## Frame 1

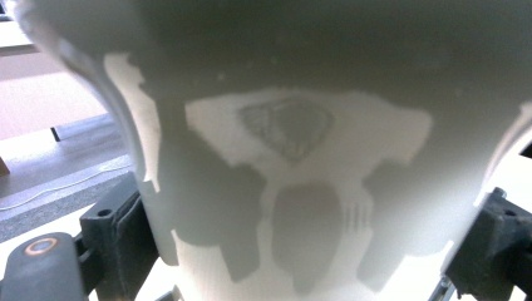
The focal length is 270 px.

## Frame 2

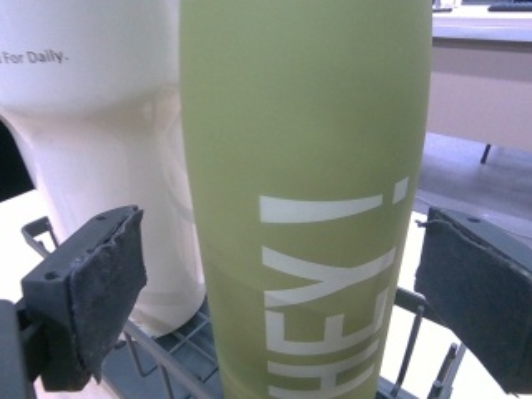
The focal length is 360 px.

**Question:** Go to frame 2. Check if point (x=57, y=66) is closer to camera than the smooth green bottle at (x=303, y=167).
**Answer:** no

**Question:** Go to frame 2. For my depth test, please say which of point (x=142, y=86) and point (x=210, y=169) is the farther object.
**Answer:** My answer is point (x=142, y=86).

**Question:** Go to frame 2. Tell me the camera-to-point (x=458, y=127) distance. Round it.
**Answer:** It's 5 ft away.

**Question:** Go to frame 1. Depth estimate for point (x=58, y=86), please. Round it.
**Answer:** Somewhere near 4 ft.

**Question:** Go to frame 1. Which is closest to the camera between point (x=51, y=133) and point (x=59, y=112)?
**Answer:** Point (x=59, y=112).

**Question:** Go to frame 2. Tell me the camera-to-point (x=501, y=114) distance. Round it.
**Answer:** 4 ft from the camera.

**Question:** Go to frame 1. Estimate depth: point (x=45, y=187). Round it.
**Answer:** That's 5 ft.

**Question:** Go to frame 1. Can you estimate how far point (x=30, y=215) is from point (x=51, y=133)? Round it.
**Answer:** Estimated: 3 ft.

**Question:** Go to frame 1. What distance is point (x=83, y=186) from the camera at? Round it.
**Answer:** 5 ft, roughly.

